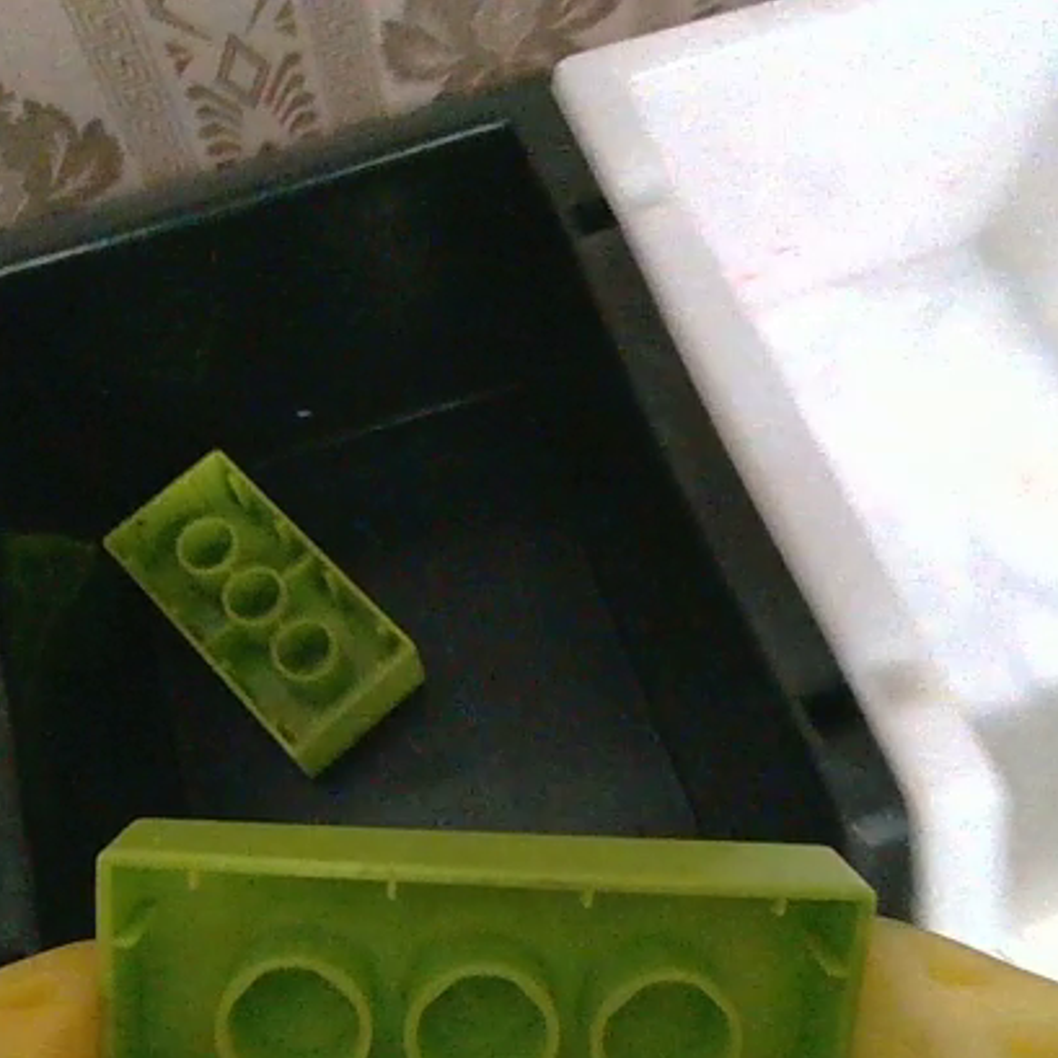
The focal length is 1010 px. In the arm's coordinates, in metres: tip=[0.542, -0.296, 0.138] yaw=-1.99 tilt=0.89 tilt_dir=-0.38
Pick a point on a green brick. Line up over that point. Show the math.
Green brick: at (368, 1020)
Spot straight below the gripper: (481, 988)
Gap right in the picture: about -0.008 m
Gap up in the picture: about -0.004 m
Picture right, in the arm's axes = (cos(yaw), sin(yaw)) = (cos(-1.99), sin(-1.99)) = (-0.407, -0.913)
Picture up, in the arm's axes = (-sin(yaw), cos(yaw)) = (0.913, -0.407)
Move = gap right * picture right + gap up * picture up = -0.008 * (-0.407, -0.913) + (-0.004) * (0.913, -0.407) = (0.000, 0.009) m
Goal = tip + move = (0.542, -0.296) + (0.000, 0.009) = (0.542, -0.287) m
Distance to move = sqrt(0.000^2 + 0.009^2) = 0.009 m
Lined up before the move (within 0.02 m)? 0.009 < 0.02, so yes
